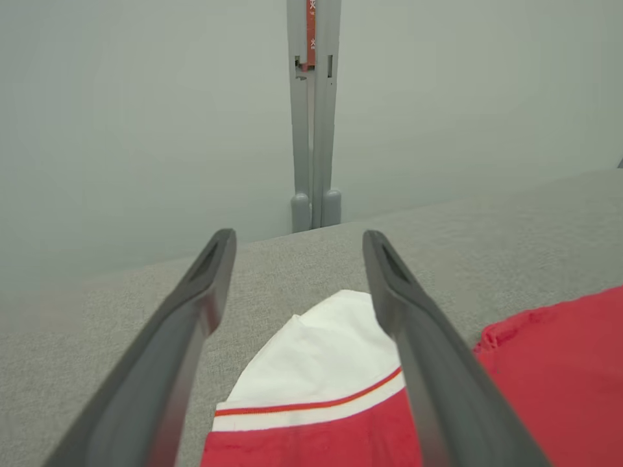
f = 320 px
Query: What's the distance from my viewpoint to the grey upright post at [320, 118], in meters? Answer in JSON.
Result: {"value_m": 0.570}
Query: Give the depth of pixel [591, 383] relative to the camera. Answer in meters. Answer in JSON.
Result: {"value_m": 0.228}
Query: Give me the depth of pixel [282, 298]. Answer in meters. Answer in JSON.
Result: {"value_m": 0.289}
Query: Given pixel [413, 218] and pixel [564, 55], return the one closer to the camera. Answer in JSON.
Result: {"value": "pixel [413, 218]"}
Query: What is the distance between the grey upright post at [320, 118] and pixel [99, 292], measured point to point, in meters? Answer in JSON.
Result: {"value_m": 0.444}
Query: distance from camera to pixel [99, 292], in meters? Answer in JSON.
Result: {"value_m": 0.298}
